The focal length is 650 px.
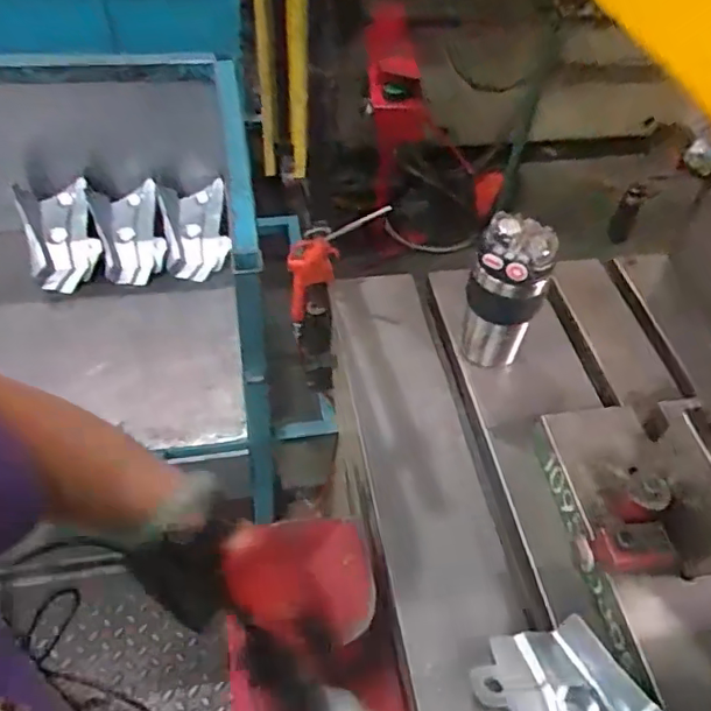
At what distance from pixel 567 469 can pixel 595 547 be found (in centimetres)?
8.7

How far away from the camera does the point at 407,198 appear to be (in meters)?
2.391

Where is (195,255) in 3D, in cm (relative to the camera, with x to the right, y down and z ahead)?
(-31.6, -19.6, 127.6)

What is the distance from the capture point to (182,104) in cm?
116.3

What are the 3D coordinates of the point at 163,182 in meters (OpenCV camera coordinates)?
(-0.384, -0.346, 1.296)

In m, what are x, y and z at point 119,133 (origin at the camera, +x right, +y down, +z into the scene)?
(-0.445, -0.419, 1.222)

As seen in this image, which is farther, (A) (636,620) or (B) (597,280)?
(B) (597,280)

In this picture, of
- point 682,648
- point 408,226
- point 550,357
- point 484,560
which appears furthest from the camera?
point 408,226

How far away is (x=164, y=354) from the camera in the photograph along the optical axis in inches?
46.28

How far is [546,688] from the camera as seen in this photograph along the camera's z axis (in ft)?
1.768

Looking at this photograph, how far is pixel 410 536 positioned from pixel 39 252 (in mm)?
937

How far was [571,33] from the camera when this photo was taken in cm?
204.1

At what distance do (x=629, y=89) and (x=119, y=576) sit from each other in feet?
8.159

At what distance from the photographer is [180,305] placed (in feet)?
4.107

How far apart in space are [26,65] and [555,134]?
6.517 ft

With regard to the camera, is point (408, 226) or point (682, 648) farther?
point (408, 226)

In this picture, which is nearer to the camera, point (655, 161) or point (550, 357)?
point (550, 357)

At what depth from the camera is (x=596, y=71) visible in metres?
2.240

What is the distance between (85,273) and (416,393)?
81.1 centimetres

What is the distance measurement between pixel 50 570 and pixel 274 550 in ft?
0.484

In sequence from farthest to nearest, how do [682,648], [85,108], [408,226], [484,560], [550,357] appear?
1. [408,226]
2. [85,108]
3. [550,357]
4. [484,560]
5. [682,648]

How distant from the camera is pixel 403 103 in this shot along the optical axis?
61.81 inches

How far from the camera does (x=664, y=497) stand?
1.906 feet
